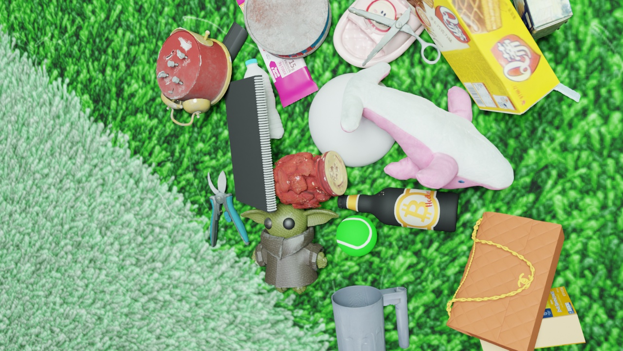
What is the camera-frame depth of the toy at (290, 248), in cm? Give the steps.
Edge pixels: (241, 215), (338, 215)
Real size across the line of sight ≈ 16.4 cm
Size in the image = 338 − 241 = 97 px
Focal length ≈ 450 px
Depth = focal length × real size / size in the image = 450 × 16.4 / 97 = 76.1 cm
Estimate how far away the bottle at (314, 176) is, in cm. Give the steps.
Edge pixels: (274, 179), (347, 179)
Real size across the line of sight ≈ 11.7 cm
Size in the image = 347 − 274 = 73 px
Depth = focal length × real size / size in the image = 450 × 11.7 / 73 = 72.1 cm
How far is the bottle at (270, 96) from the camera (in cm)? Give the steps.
Edge pixels: (249, 59), (282, 137)
Real size across the line of sight ≈ 14.1 cm
Size in the image = √((282 − 249)² + (137 − 59)²) = 85 px
Depth = focal length × real size / size in the image = 450 × 14.1 / 85 = 74.6 cm
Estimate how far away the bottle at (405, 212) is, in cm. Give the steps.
Edge pixels: (337, 202), (457, 212)
Real size across the line of sight ≈ 18.5 cm
Size in the image = √((457 − 337)² + (212 − 202)²) = 120 px
Depth = focal length × real size / size in the image = 450 × 18.5 / 120 = 69.4 cm
